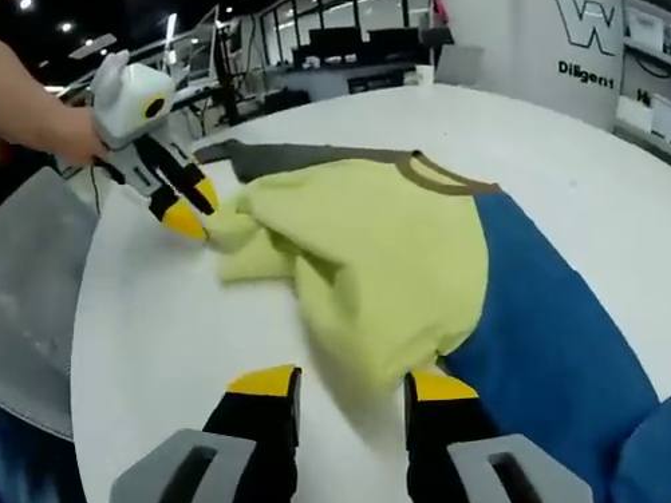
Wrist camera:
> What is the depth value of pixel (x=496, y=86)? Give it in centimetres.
182.7 centimetres
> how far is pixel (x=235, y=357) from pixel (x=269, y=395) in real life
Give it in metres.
0.097 metres
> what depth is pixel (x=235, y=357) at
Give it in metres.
0.169 metres
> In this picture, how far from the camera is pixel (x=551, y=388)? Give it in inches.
4.6 inches
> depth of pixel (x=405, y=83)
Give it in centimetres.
206.5 centimetres
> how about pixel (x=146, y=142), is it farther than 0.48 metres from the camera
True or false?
False
